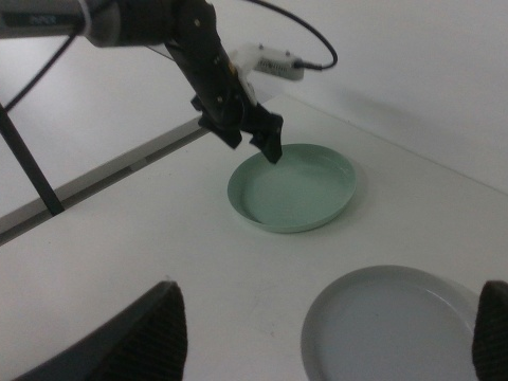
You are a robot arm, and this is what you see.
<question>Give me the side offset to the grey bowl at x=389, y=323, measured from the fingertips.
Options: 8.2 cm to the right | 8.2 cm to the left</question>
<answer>8.2 cm to the right</answer>
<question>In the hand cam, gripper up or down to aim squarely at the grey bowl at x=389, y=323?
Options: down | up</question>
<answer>down</answer>
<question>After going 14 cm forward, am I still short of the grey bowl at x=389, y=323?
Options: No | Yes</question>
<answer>Yes</answer>
